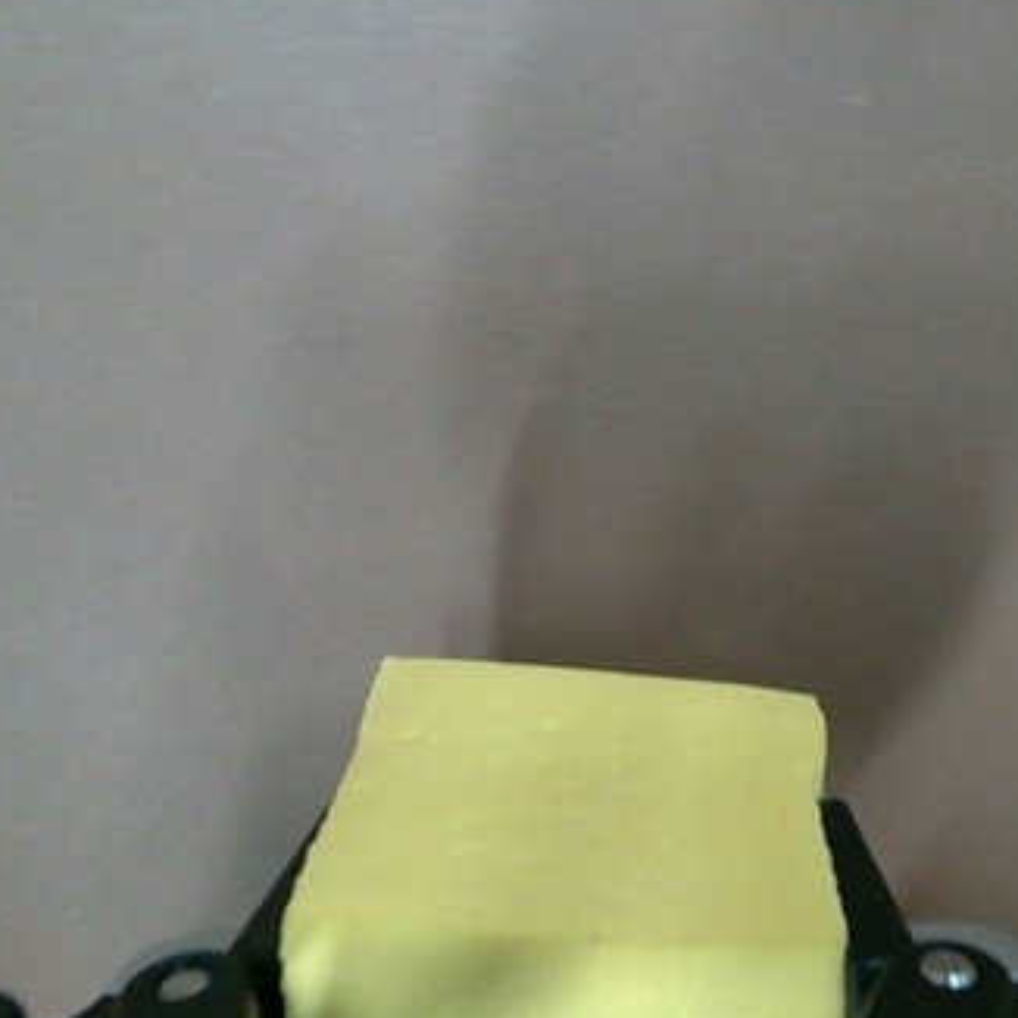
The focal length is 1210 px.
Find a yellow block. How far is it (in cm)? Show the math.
Pixel: (560, 935)
Edge pixels: (291, 907), (838, 907)
Size in the image = 838 − 291 = 547 px
Real size ≈ 5.2 cm
Distance from the camera = focal length × real size / size in the image = 1210 × 5.2 / 547 = 11.5 cm
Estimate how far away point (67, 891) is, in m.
0.21
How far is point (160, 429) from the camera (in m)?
0.20
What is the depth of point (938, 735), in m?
0.22
